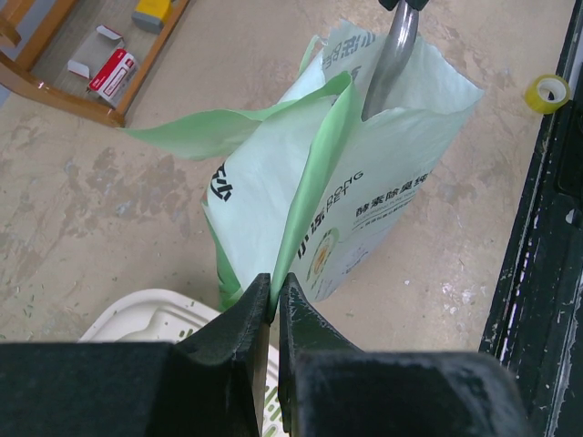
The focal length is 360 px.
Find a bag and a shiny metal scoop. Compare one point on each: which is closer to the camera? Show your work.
Bag: pixel (314, 182), depth ≈ 13.6 cm
Shiny metal scoop: pixel (399, 43), depth ≈ 24.2 cm
Comparison: 13.6 < 24.2
Answer: bag
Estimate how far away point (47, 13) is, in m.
0.51
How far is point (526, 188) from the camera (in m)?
0.43
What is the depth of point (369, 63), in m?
0.24
